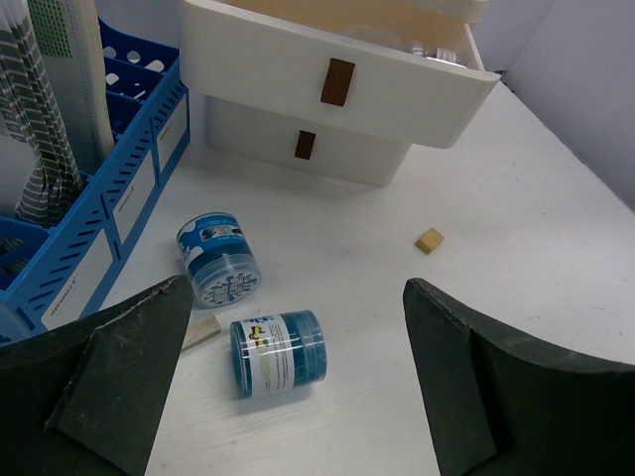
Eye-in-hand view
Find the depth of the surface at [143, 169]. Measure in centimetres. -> It's roughly 37.8 centimetres from the lens.
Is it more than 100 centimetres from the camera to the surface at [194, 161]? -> No.
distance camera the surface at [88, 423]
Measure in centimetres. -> It's roughly 8.3 centimetres from the lens.
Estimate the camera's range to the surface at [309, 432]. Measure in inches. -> It's roughly 13.3 inches from the lens.
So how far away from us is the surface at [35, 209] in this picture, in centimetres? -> Estimated at 26.0 centimetres.
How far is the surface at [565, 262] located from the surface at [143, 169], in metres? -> The distance is about 0.555 metres.
